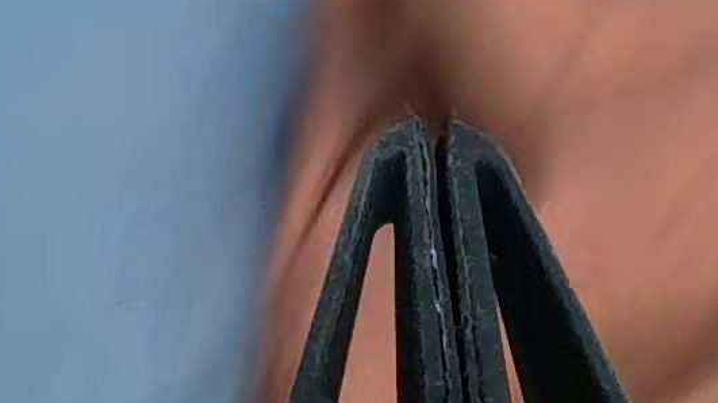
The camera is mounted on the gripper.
What's the depth to the surface at 184,195? Round it. 24cm
Of the surface at 26,76 and the surface at 261,115, which one is farther from the camera? the surface at 261,115
From this vantage point, how far off is the surface at 215,195? Round it. 24cm
